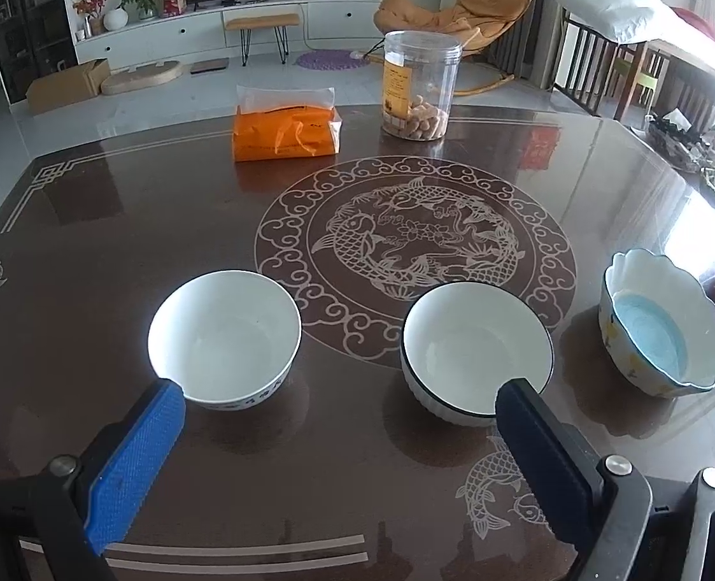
1. how much deeper in the frame is point [39, 137] than point [455, 362]
Report lengths in cm.
143.8cm.
2. Depth estimate for point [444, 527], please. Report lengths in cm.
23.1cm.
3. How far back from the lens is point [251, 71]? Report lengths in cm.
213.7cm.
4. Next: point [110, 496] or point [297, 107], which is closer to the camera?
Point [110, 496].
5. Find the distance between point [157, 287] and the camera. Report lengths in cm.
35.3cm.
6. What's the 3D distance point [251, 71] to point [39, 137]? Report lengths in cm.
147.6cm.
7. Work out how far point [110, 496] is from point [157, 287]. Report lengths in cm.
32.9cm.
